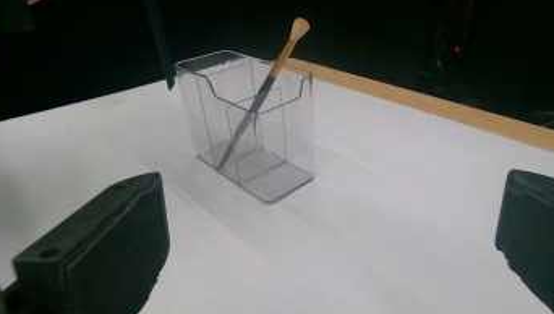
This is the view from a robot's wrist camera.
Find the distance between the spot at pixel (174, 199) and the camera.
A. 46.4 cm B. 32.2 cm C. 66.9 cm

B.

Find the distance between the spot at pixel (315, 275) and the camera.
A. 40.4 cm B. 8.1 cm C. 13.8 cm D. 23.6 cm

D.

Find the distance between the spot at pixel (413, 290) and the camera.
A. 44.5 cm B. 21.8 cm

B.

Find the distance between the spot at pixel (485, 34) and the camera.
A. 159.8 cm B. 94.2 cm C. 32.7 cm D. 55.5 cm

A.

Find the distance between the spot at pixel (357, 203) and the camera.
A. 50.7 cm B. 29.8 cm C. 17.5 cm

B.

